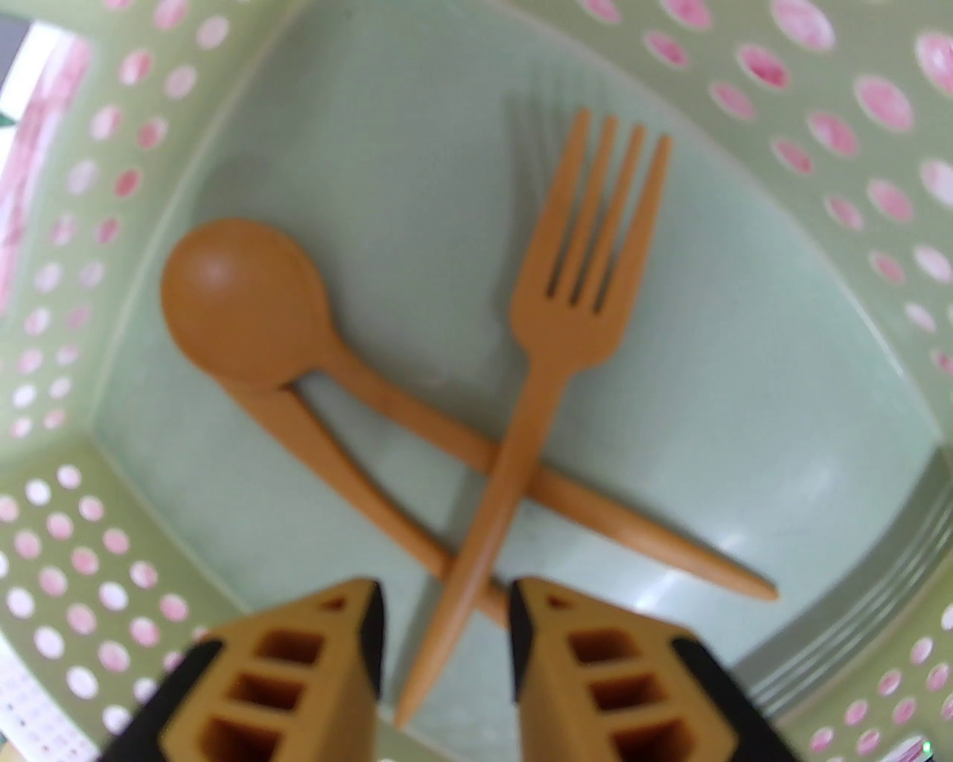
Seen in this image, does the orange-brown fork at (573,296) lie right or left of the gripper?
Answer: right
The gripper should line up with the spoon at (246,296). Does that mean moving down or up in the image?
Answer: up
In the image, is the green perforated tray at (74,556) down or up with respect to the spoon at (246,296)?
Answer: down
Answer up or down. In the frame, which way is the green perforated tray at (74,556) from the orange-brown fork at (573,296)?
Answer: down
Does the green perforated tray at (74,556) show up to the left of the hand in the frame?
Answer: yes
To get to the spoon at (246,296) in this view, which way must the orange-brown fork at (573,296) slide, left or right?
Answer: left
